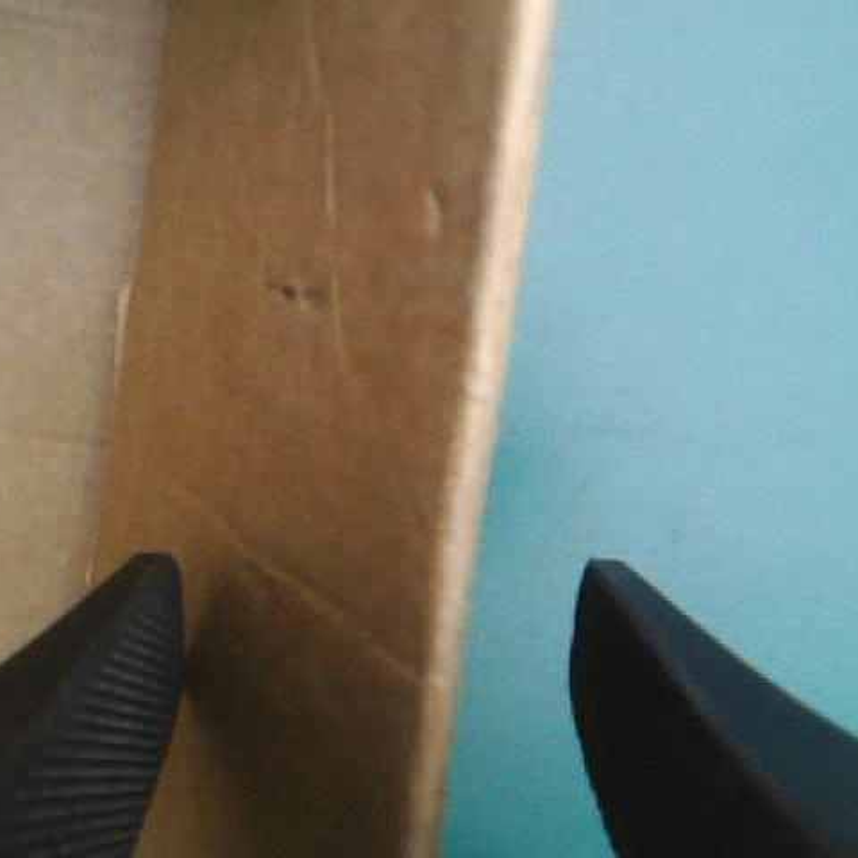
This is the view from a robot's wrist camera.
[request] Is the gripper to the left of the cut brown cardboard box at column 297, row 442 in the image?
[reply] No
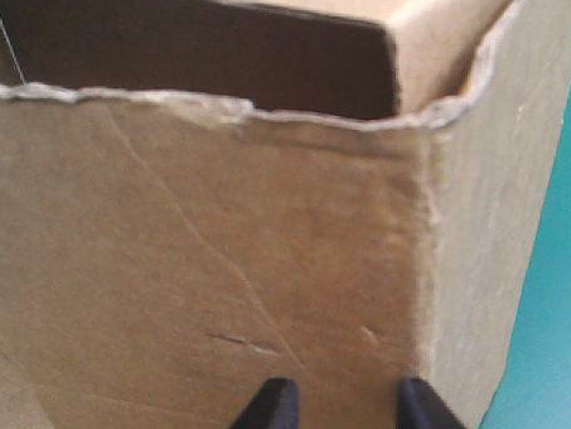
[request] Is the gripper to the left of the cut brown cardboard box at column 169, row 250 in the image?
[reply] No
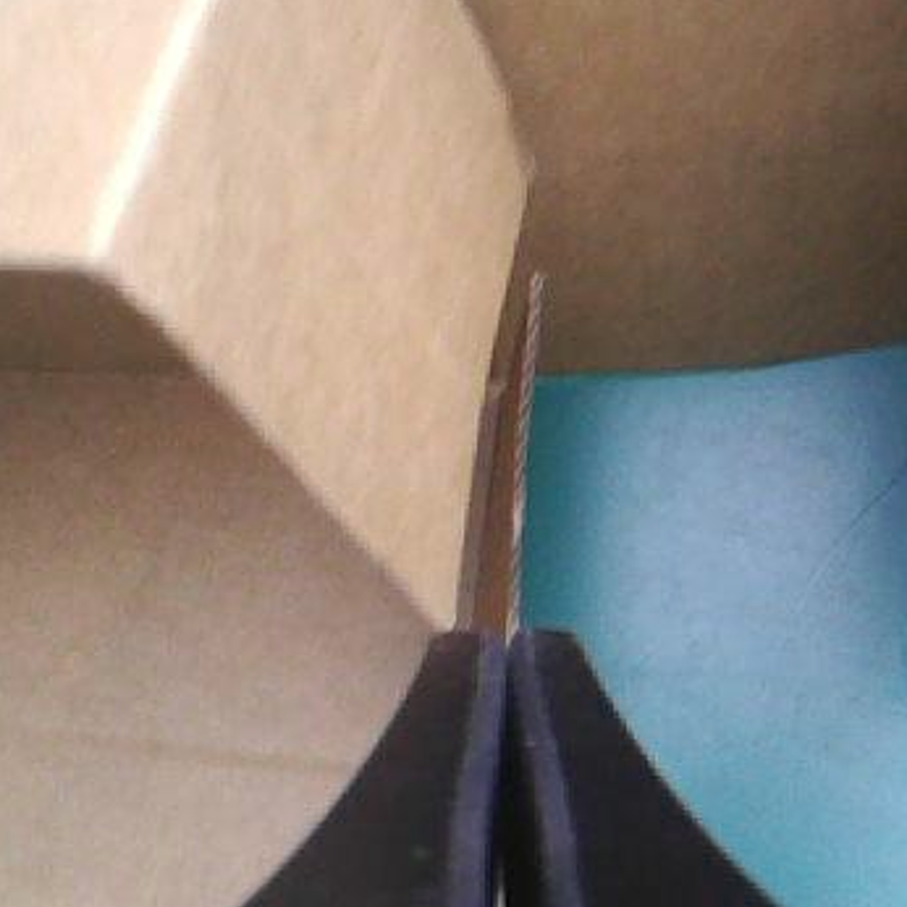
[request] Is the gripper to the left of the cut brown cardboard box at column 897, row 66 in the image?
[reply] Yes
